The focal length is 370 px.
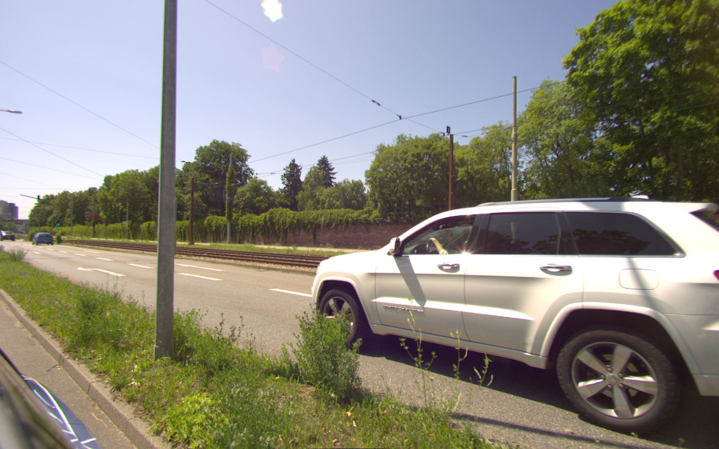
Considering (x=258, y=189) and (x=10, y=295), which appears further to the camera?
(x=258, y=189)

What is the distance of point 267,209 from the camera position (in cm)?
4742

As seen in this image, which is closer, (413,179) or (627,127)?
(627,127)

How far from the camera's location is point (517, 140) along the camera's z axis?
21741 mm

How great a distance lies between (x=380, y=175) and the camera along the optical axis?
26615 mm

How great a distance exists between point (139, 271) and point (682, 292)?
56.4 feet

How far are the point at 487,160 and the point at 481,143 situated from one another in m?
1.23

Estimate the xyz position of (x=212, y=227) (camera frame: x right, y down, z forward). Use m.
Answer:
(-17.54, 0.51, 46.22)

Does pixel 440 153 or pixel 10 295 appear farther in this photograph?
pixel 440 153

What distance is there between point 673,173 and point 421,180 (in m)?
12.6

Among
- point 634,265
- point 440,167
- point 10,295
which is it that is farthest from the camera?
point 440,167

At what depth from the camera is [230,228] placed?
1711 inches

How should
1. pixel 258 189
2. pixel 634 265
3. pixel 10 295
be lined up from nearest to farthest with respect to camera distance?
1. pixel 634 265
2. pixel 10 295
3. pixel 258 189

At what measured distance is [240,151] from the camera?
175 ft

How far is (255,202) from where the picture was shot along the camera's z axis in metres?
46.5

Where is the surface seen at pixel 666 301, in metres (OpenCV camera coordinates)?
(2.16, 0.52, 2.58)

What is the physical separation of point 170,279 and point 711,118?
21.6 metres

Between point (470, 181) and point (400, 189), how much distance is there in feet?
16.6

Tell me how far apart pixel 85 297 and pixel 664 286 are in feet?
29.9

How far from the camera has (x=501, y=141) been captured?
2055 centimetres

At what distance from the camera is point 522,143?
2276cm

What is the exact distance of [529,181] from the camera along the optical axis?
2176 centimetres

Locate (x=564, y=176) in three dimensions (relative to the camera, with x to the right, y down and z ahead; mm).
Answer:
(11874, -2556, 21039)
